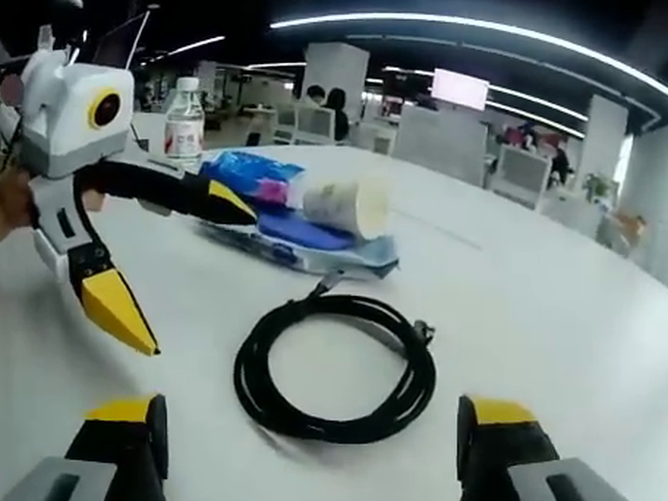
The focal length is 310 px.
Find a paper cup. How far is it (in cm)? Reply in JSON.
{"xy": [352, 205], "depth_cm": 31.4}
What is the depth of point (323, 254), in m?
0.29
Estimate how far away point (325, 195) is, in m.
0.34
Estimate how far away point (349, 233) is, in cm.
33.4
